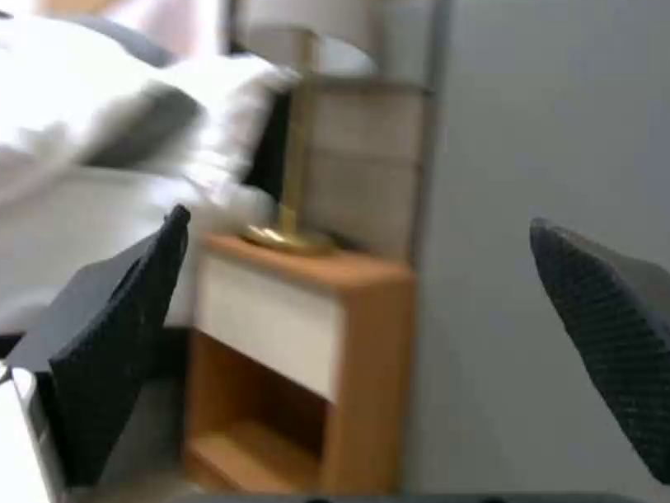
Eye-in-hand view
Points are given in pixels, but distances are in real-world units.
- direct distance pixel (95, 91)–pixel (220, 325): 395 mm
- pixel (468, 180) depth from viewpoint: 834 mm
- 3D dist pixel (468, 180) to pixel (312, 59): 385 mm
